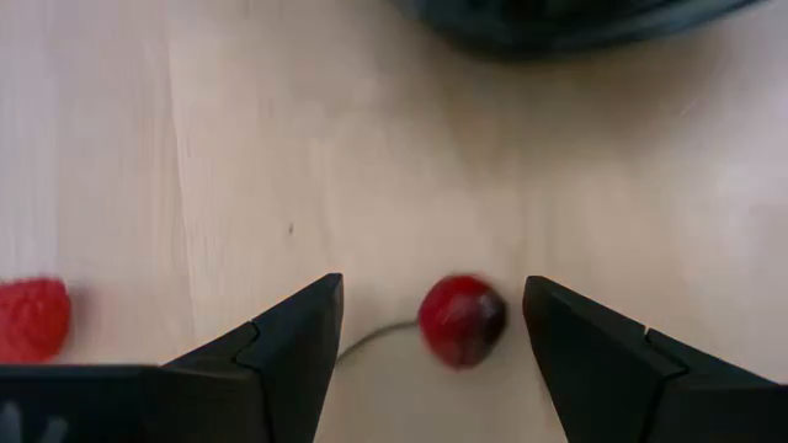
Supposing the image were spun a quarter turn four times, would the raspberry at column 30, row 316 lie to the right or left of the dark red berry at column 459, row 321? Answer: left
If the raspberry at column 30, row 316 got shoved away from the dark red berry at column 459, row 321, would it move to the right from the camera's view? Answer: no
